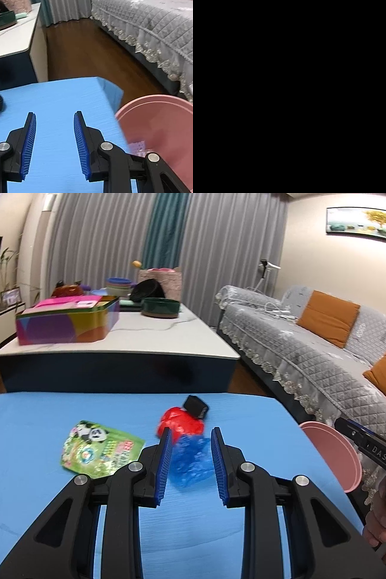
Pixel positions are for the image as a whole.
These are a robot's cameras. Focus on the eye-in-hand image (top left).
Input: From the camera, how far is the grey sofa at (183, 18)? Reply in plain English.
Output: Approximately 45.9 cm.
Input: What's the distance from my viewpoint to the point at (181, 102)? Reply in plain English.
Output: 34.7 cm or so.
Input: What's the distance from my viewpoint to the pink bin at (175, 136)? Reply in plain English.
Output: That's 38.4 cm.
